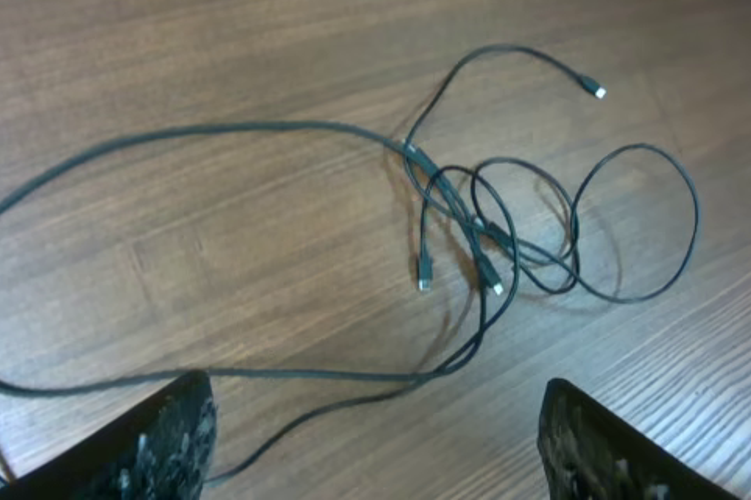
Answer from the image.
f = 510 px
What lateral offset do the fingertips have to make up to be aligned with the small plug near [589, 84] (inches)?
Probably 7.4 inches to the right.
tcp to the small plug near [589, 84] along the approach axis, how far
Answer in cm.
40.1 centimetres in the pointing direction.
